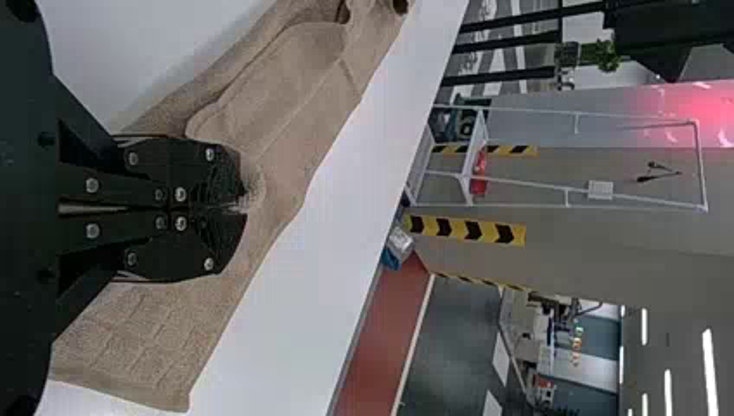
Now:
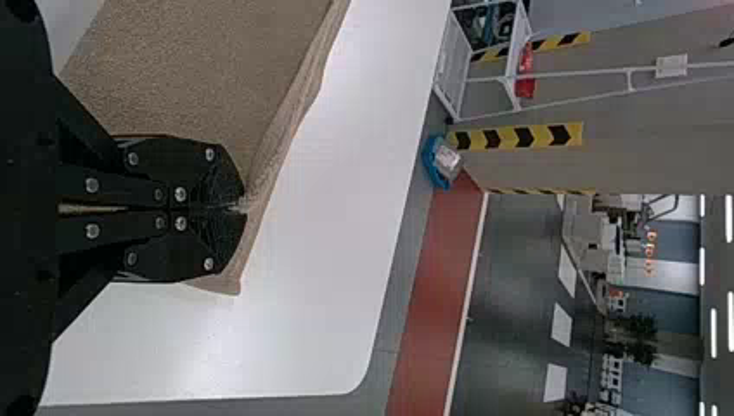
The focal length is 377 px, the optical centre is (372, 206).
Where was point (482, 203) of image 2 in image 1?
[427, 285]
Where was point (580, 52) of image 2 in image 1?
[528, 163]
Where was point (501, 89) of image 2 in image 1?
[457, 184]
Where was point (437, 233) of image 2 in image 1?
[381, 311]
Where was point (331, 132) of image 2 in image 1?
[302, 254]
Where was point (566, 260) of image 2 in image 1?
[501, 347]
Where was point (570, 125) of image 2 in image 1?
[514, 227]
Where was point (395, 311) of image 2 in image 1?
hidden
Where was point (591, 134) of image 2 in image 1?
[532, 237]
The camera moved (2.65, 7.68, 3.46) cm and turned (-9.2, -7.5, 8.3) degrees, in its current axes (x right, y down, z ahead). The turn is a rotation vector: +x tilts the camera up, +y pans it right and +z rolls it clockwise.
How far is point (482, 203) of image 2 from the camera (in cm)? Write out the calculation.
In image 1: (427, 285)
Lens distortion: small
With the camera's turn undone = (427, 285) rotated by (9.2, 7.5, -8.3) degrees = (484, 212)
Parallax in y = 212 - 203 = 9 px, too small to triangulate
Estimated depth: about 308.3 cm
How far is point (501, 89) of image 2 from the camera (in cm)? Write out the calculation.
In image 1: (457, 184)
Lens distortion: small
With the camera's turn undone = (457, 184) rotated by (9.2, 7.5, -8.3) degrees = (505, 103)
Parallax in y = 103 - 89 = 14 px
Pixels from centre = 103 - 206 = -103 px
Depth = (focal length * move down - pixels from centre * move ahead) / parallax = (377 * 7.68 - (-103) * 3.46) / 14 = (2895.36 - (-356.38)) / 14 = 3251.74 / 14 = 232.3 cm
